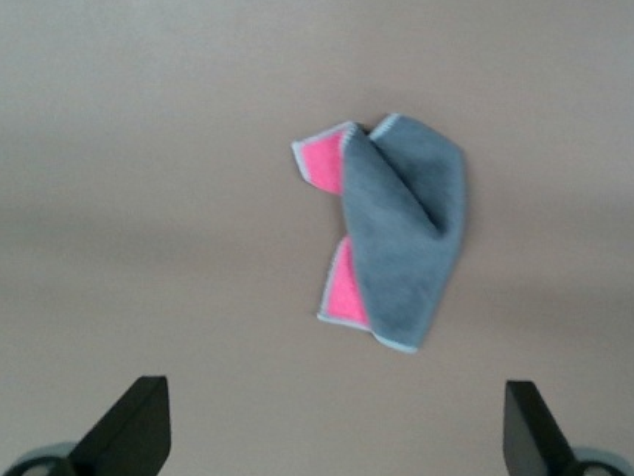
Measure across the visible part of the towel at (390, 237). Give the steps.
Real span ≈ 20.1 cm
Endpoints: (374, 130), (408, 351)
Span in pixels = √((408 - 374)² + (351 - 130)²) = 224 px
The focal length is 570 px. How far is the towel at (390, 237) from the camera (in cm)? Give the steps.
Distance = focal length × real span / span in pixels = 570 × 20.1 / 224 = 51.1 cm
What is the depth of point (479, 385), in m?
0.53
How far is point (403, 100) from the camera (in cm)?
48.4
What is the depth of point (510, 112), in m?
0.48
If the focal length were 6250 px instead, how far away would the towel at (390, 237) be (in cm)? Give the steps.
Distance = focal length × real span / span in pixels = 6250 × 20.1 / 224 = 560.8 cm
